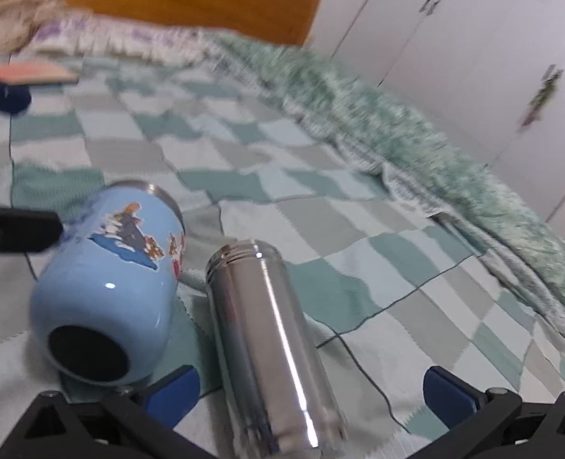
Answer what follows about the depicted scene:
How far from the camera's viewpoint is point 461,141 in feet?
5.86

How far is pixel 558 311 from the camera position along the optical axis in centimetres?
57.9

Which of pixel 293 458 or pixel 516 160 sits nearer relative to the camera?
pixel 293 458

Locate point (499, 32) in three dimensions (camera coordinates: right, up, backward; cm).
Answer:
(121.5, 124.6, -152.3)

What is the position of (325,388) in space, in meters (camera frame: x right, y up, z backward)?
(0.023, -0.085, -0.172)

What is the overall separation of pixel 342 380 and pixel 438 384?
14.8 cm

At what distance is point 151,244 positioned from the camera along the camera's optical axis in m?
0.18

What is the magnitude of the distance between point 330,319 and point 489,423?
237mm

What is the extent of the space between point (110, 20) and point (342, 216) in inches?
36.80

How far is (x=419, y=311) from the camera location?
1.260ft

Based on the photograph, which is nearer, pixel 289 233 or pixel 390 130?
pixel 289 233

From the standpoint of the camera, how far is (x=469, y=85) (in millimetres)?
1707

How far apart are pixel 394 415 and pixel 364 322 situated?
0.325 ft

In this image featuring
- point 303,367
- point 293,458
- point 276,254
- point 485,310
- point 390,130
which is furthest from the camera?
point 390,130

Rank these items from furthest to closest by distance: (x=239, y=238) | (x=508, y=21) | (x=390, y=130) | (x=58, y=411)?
(x=508, y=21) > (x=390, y=130) > (x=239, y=238) > (x=58, y=411)

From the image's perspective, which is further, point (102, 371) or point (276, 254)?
point (276, 254)

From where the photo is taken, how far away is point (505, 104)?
1588 mm

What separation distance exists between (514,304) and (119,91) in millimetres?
873

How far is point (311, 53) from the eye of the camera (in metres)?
1.18

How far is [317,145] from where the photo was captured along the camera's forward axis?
0.78 meters

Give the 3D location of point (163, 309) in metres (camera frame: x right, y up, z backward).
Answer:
(-0.059, -0.037, -0.160)

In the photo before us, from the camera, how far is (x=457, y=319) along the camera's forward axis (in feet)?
1.36

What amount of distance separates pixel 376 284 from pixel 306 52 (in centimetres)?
108.2
